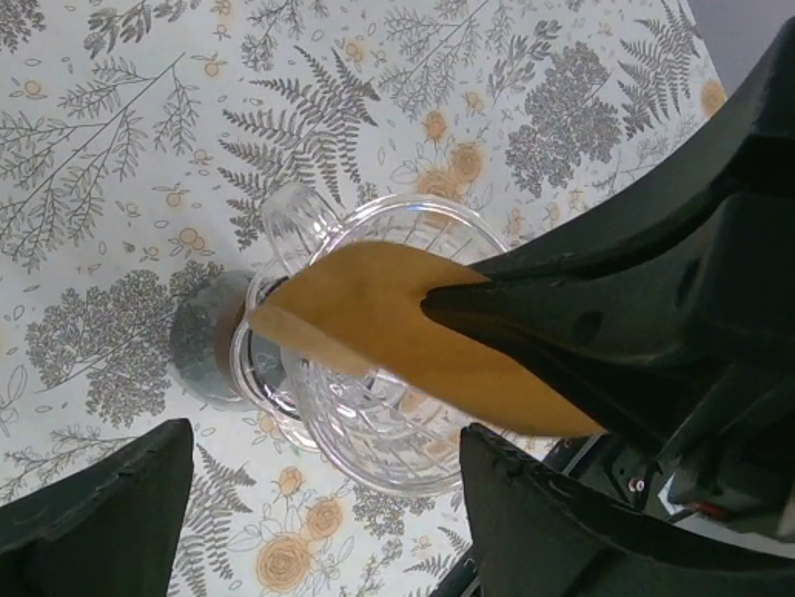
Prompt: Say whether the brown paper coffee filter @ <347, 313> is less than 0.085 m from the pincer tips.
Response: Yes

